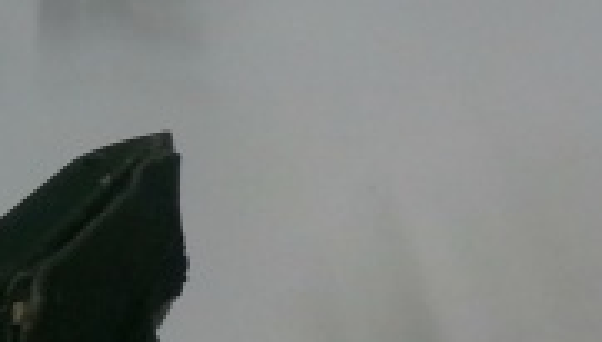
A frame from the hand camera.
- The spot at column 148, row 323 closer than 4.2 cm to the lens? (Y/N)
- N
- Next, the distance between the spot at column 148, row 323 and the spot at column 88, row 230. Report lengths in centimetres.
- 1.8 cm
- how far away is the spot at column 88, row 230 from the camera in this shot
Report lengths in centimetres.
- 7.5 cm
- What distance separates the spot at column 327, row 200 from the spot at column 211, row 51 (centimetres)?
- 9.6 cm
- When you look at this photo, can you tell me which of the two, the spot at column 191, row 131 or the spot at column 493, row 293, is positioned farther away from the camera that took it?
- The spot at column 191, row 131
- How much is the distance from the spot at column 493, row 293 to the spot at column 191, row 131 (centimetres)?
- 13.2 cm
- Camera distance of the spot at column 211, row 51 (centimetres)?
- 31.5 cm
